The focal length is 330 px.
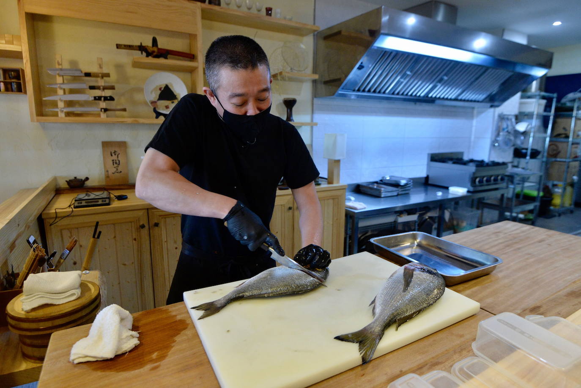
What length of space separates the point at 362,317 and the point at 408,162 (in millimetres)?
3796

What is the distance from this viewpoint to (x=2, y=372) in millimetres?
1020

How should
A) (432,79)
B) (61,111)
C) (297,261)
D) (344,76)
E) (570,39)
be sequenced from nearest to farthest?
(297,261), (61,111), (344,76), (432,79), (570,39)

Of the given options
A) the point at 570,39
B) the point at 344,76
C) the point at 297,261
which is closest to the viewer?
the point at 297,261

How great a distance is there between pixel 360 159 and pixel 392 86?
2.94ft

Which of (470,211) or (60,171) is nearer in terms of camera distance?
(60,171)

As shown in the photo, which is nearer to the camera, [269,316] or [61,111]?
[269,316]

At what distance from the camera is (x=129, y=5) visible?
242cm

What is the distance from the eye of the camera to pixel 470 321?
3.55 ft

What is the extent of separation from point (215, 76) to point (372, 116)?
3078 millimetres

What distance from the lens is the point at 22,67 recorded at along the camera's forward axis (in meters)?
2.45

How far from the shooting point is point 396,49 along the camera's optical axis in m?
3.12

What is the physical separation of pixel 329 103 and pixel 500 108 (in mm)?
3314

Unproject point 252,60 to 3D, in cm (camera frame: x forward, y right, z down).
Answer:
(125, -14, -50)

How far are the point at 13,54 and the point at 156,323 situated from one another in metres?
2.48

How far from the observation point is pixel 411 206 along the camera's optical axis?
3.39 metres

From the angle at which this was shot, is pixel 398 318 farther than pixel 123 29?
No

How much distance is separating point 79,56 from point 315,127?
2.25 meters

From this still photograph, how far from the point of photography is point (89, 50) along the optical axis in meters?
2.65

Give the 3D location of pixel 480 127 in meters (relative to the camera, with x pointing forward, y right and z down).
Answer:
(5.23, 3.00, -1.05)

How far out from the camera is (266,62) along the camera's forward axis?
1.32 meters

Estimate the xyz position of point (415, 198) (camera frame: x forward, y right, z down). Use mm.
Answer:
(3664, 1381, 47)

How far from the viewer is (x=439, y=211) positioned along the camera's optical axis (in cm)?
379
